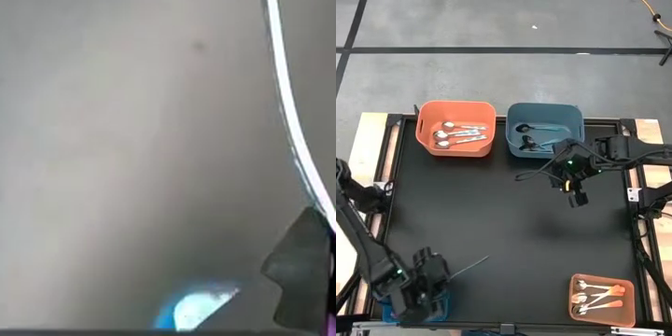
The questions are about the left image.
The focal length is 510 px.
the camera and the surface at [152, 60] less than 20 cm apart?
No

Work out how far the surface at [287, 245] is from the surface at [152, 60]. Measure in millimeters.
182 mm

